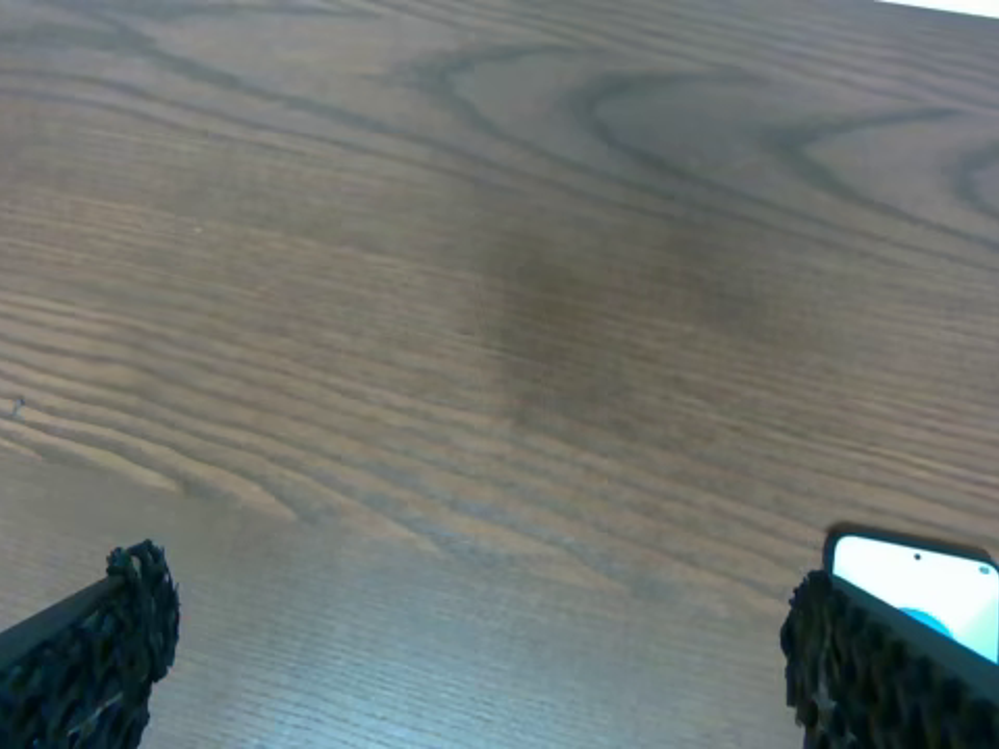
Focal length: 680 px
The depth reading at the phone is 296 millimetres.
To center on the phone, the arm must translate right.
